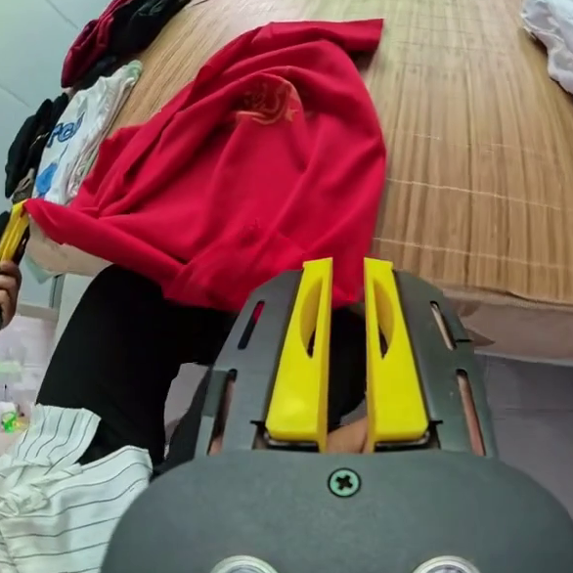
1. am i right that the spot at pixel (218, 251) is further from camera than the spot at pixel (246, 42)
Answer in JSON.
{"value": false}
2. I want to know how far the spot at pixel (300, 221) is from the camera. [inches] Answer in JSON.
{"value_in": 12.0}
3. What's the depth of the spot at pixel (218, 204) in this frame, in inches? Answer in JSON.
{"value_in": 14.1}
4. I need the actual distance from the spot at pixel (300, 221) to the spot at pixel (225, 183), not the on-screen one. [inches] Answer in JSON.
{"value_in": 5.3}
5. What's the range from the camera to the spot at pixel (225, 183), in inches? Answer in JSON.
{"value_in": 14.2}
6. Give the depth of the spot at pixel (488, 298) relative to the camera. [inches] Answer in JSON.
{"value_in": 8.8}
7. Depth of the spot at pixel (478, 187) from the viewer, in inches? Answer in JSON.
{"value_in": 9.6}
